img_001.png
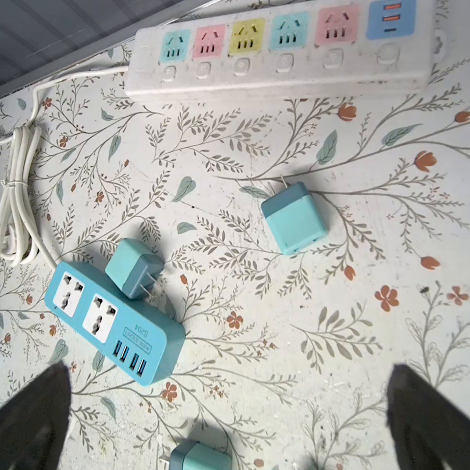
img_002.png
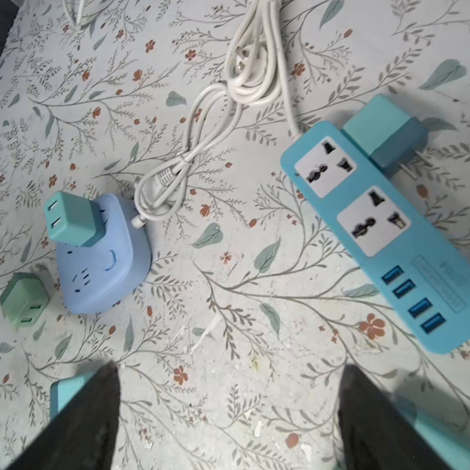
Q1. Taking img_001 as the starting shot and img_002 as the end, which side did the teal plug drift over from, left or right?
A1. right

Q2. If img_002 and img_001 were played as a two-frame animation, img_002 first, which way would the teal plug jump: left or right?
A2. right

